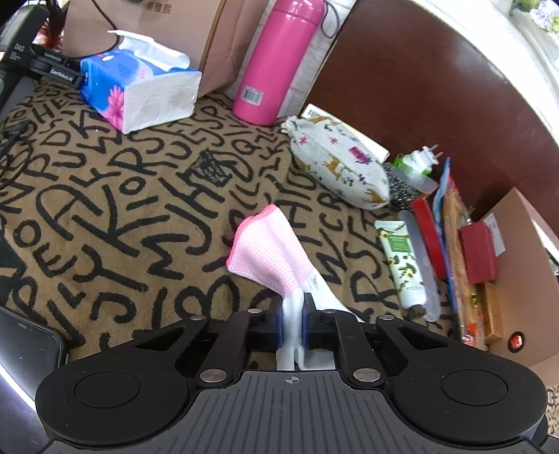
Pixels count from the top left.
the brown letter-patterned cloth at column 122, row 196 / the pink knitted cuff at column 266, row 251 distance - 130 mm
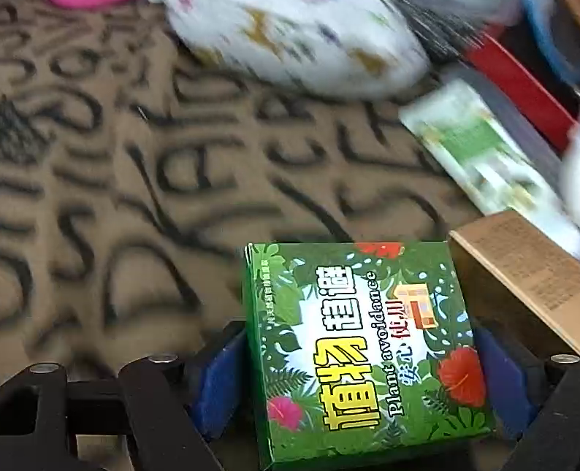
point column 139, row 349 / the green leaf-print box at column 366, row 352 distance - 72 mm
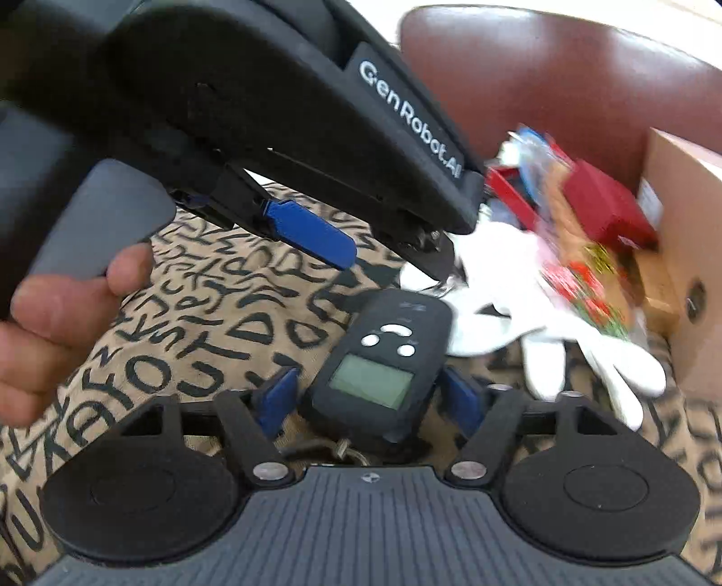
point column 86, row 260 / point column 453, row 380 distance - 115 mm
